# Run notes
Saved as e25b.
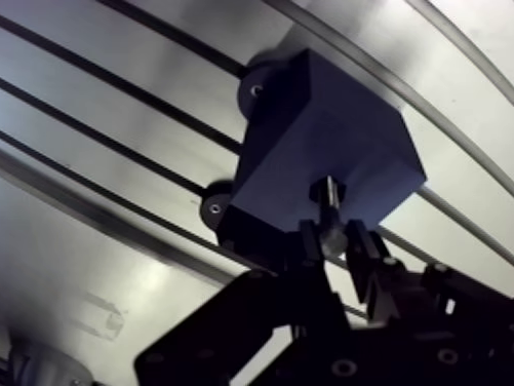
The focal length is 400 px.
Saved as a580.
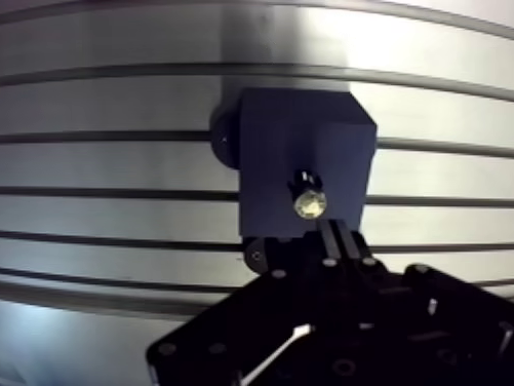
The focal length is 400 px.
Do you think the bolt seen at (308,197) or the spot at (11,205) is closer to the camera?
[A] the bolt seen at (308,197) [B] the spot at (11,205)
[A] the bolt seen at (308,197)
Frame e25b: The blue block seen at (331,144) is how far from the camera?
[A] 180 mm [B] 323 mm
[A] 180 mm
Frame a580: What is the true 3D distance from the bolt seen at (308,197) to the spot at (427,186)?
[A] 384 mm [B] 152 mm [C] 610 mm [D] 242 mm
[B] 152 mm
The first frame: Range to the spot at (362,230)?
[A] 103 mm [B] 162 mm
[B] 162 mm
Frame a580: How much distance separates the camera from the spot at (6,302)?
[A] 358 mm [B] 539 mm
[A] 358 mm
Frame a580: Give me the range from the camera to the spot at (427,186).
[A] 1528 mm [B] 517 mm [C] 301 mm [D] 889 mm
[C] 301 mm
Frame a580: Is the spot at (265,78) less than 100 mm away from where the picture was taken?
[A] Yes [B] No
[B] No
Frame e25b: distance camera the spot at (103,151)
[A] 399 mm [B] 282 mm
[B] 282 mm
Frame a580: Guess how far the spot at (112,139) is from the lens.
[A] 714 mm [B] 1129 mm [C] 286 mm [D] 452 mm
[C] 286 mm
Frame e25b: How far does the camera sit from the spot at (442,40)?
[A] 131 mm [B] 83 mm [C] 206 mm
[C] 206 mm
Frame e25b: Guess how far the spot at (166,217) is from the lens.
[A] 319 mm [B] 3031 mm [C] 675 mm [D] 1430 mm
[A] 319 mm
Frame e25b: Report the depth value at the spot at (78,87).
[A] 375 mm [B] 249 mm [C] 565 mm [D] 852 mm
[B] 249 mm
